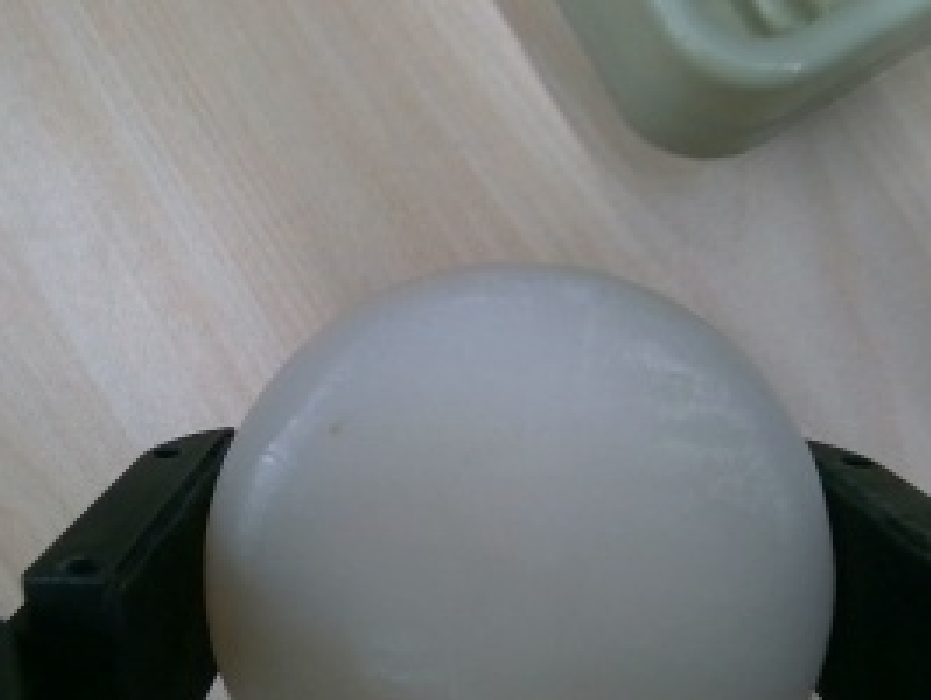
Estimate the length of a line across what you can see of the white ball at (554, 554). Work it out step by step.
Physical size ≈ 6.2 cm
Endpoints: (211, 554), (831, 554)
Size in pixels = 831 - 211 = 620 px
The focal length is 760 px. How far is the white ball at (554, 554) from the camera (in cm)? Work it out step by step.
Distance = focal length · physical size / size in pixels = 760 · 6.2 / 620 = 7.6 cm
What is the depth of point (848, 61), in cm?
12.1
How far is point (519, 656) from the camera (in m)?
0.072
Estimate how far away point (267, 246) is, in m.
0.160
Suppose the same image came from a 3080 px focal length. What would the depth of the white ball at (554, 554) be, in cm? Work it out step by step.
Distance = focal length · physical size / size in pixels = 3080 · 6.2 / 620 = 30.8 cm
